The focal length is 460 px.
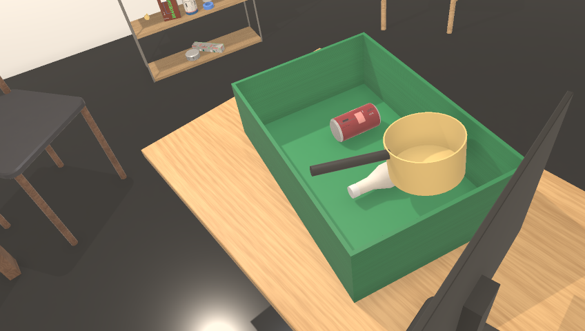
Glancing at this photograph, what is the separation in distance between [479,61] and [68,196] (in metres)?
2.16

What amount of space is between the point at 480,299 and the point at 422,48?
219.5cm

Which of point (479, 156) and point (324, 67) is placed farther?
point (324, 67)

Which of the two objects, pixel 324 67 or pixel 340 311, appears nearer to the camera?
pixel 340 311

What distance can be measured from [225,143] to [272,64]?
1.47m

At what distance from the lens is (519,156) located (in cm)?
88.2

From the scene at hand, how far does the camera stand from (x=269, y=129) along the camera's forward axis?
128.8cm

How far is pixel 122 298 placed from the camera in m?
1.71

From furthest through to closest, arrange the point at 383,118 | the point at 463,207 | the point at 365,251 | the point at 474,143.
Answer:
the point at 383,118
the point at 474,143
the point at 463,207
the point at 365,251

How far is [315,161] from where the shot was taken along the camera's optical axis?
117.7 centimetres

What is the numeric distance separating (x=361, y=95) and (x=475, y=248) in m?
0.91

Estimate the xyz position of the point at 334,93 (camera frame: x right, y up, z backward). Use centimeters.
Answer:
(12.5, 21.3, -134.6)

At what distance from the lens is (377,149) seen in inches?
46.38

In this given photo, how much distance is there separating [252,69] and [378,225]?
1809mm

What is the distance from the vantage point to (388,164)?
98.1 centimetres

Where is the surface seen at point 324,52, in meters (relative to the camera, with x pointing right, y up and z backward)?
(0.087, 0.308, -1.234)

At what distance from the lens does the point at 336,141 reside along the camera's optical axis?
4.000ft

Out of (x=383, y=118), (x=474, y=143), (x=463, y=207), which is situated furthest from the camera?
(x=383, y=118)

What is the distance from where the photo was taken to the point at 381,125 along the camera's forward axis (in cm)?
123.8

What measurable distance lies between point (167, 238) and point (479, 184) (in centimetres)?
128.6

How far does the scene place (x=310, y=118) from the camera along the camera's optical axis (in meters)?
1.29

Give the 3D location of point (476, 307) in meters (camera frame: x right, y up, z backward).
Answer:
(0.233, -0.181, -0.577)
